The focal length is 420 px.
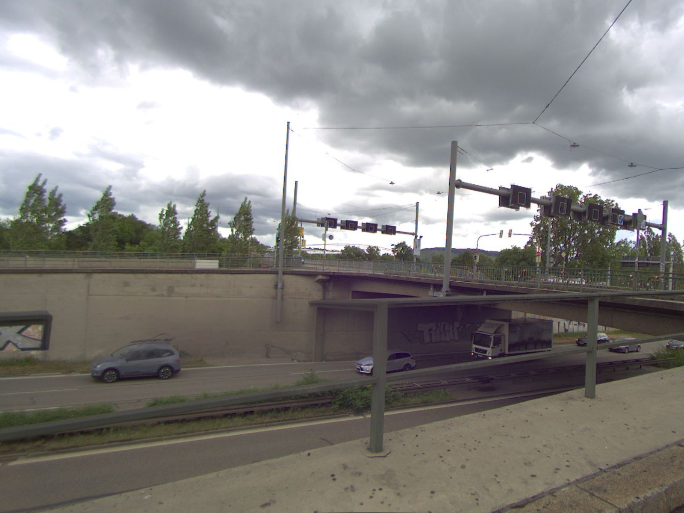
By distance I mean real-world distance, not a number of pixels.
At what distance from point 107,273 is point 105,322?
126 inches

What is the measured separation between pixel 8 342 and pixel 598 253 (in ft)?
273

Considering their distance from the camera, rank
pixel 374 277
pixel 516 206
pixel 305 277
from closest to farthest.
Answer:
1. pixel 516 206
2. pixel 374 277
3. pixel 305 277

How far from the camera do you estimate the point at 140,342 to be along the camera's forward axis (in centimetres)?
3062

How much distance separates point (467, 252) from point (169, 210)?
4459 cm

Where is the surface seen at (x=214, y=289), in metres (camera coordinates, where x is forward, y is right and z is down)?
(32.85, -9.66, 2.44)

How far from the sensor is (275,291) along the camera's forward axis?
34.8 meters

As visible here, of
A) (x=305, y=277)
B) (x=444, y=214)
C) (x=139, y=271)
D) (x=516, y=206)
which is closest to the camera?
(x=444, y=214)

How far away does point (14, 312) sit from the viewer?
2762 cm

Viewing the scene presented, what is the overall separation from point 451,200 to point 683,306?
1269 cm

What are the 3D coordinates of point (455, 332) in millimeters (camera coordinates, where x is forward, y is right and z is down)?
(43695, 11986, 7750)

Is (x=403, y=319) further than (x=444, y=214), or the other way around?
(x=403, y=319)

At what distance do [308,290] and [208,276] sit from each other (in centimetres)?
814

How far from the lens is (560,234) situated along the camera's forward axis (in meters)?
77.0

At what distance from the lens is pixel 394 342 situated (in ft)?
131

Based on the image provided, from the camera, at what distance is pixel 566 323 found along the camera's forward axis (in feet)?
179

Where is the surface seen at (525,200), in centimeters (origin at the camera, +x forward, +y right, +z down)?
(2636, 1180, -345)

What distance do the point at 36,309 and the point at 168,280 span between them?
7715 millimetres

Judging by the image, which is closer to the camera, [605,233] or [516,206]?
[516,206]

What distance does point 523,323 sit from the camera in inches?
1394

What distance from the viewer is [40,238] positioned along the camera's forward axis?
37.8 meters

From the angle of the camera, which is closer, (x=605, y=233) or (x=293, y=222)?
(x=293, y=222)

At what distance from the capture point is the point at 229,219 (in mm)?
45795
